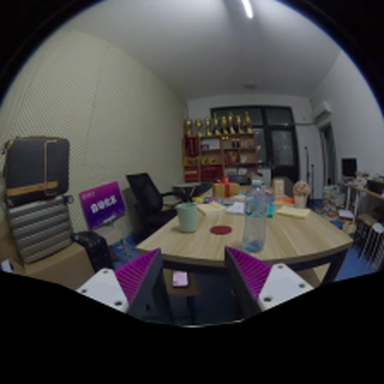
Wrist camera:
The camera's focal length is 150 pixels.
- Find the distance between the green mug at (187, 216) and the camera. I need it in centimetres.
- 58.6 centimetres.
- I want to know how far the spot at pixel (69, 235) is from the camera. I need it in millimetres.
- 810 millimetres.
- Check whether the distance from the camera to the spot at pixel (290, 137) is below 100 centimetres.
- No.
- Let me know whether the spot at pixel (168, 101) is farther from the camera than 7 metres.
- No.
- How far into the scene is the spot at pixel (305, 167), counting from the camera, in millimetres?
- 3134 millimetres.
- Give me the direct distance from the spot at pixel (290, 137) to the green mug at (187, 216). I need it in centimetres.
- 395.3 centimetres.
